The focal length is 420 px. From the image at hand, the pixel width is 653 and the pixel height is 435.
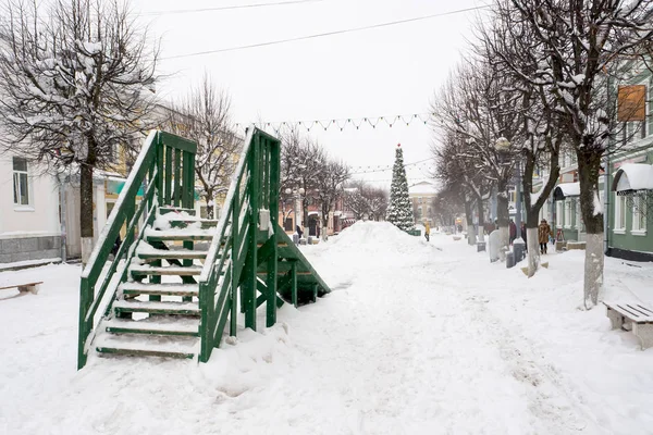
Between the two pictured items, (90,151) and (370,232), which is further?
(370,232)

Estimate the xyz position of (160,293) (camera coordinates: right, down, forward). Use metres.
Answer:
(-1.75, 0.80, 4.39)

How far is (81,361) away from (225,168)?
59.9 feet

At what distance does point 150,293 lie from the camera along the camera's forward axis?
440 cm

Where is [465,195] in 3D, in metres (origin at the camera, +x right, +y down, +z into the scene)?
(10.60, -1.70, 31.88)

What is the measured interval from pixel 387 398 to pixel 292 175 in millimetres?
24845

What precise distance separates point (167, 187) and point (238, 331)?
7.22 ft

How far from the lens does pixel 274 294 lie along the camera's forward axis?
18.5ft

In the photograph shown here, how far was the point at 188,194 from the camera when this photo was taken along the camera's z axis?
20.4 ft

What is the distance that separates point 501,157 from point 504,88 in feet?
19.1

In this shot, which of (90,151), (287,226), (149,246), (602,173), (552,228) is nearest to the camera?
(149,246)

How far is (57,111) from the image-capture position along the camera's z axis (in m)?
10.3

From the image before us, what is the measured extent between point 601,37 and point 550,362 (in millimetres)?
5859

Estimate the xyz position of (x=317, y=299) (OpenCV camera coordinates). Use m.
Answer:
(-0.18, 1.59, 8.10)

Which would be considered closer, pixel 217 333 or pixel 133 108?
pixel 217 333

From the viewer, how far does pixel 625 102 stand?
9086 millimetres

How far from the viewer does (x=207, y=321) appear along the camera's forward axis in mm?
3840

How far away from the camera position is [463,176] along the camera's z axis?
74.7 ft

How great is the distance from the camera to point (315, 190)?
35.7 metres

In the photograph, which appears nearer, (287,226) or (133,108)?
(133,108)

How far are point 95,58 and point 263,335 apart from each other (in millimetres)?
9254

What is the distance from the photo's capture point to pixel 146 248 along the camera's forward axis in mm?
4883

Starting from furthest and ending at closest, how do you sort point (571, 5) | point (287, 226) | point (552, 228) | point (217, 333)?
point (287, 226) > point (552, 228) > point (571, 5) > point (217, 333)
